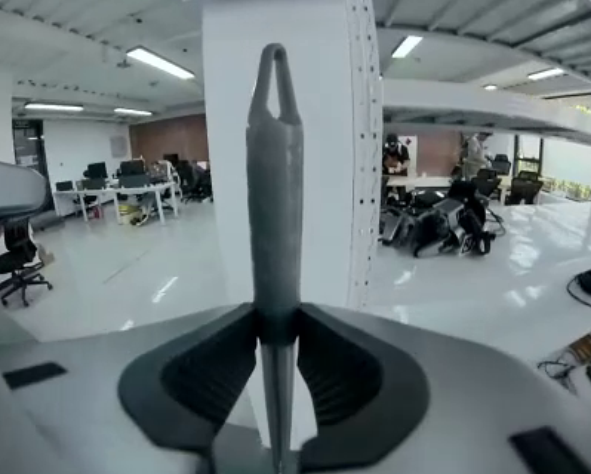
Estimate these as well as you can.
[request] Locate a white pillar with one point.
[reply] (334, 134)
